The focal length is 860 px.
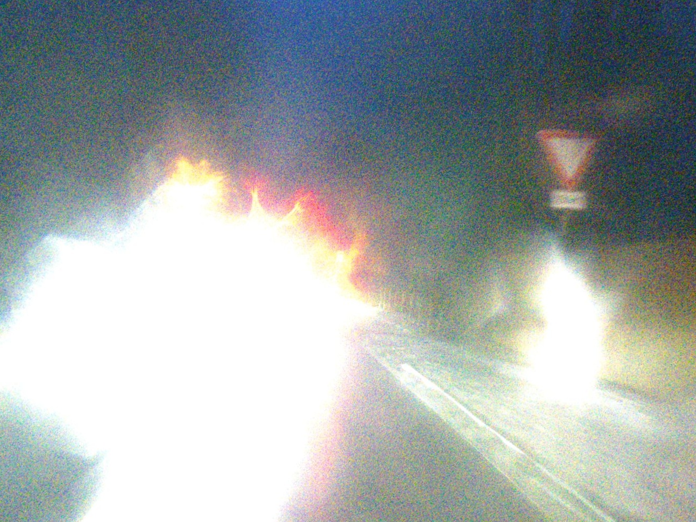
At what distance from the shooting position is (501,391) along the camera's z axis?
11.1 m

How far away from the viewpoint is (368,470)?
274 inches

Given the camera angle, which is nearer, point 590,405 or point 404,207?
point 590,405

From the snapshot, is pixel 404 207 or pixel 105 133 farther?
pixel 404 207

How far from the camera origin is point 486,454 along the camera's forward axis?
7.57 meters

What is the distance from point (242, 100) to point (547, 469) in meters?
33.0

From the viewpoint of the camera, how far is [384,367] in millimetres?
14725

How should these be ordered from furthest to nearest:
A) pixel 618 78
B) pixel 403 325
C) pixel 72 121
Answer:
1. pixel 72 121
2. pixel 403 325
3. pixel 618 78

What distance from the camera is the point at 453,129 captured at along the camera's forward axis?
37.0 m

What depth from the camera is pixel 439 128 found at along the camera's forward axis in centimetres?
4092

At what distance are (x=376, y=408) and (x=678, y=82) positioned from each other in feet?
43.0

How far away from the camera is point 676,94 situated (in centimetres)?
1823

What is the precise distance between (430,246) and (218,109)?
41.8ft

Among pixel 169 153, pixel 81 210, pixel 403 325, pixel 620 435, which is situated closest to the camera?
pixel 620 435

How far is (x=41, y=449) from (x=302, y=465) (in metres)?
2.35

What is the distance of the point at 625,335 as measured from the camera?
1242 cm

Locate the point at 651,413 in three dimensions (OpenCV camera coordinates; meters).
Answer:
(3.05, 1.46, 8.74)

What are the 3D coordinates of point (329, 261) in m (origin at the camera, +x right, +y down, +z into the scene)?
(-1.17, 0.03, 55.55)

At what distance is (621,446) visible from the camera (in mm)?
7548

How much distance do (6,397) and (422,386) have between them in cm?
556

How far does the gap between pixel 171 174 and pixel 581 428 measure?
135ft

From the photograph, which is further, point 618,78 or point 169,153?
point 169,153

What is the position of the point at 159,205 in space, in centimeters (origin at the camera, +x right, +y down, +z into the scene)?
(-1051, -293, 4773)
